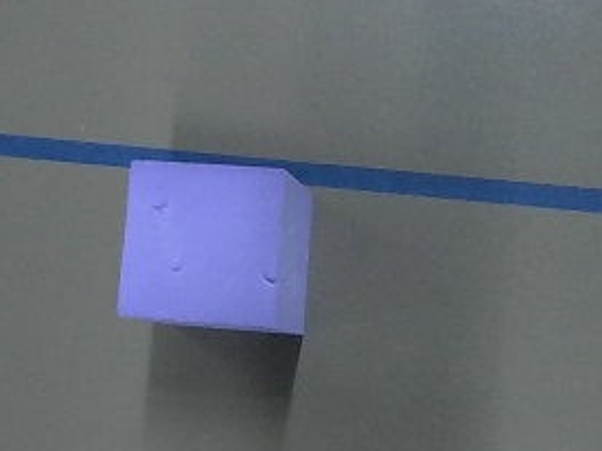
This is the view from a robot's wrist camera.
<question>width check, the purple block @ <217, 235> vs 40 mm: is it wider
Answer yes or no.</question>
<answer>Yes</answer>
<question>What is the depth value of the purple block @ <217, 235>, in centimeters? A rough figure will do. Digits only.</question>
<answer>38</answer>
